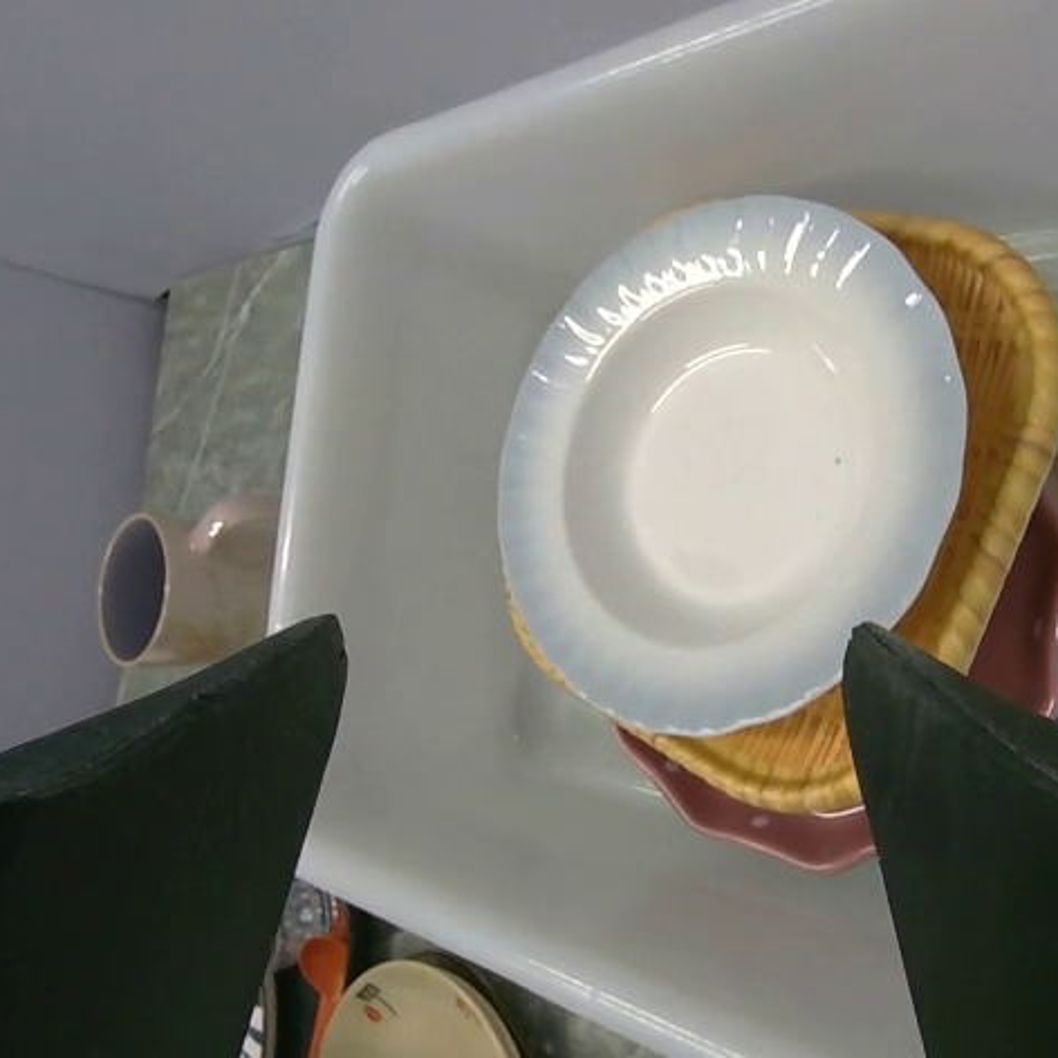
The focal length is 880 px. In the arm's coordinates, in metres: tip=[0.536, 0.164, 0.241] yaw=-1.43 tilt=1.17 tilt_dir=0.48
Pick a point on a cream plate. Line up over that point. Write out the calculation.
Cream plate: at (731, 458)
Spot straight below the gripper: (981, 669)
Error right in the image ≈ -0.060 m
Error up in the image ≈ 0.073 m
Image right, in the arm's axes = (cos(yaw), sin(yaw)) = (cos(-1.43), sin(-1.43)) = (0.140, -0.990)
Image up, in the arm's axes = (-sin(yaw), cos(yaw)) = (0.990, 0.140)
Move = error right × image right + error up × image up = -0.060 × (0.140, -0.990) + 0.073 × (0.990, 0.140) = (0.064, 0.070) m
Target = tip + move = (0.536, 0.164) + (0.064, 0.070) = (0.600, 0.234) m
Distance to move = √(0.064² + 0.070²) = 0.095 m
Lined up before moving (within 0.02 m)? 0.095 ≥ 0.02, so no
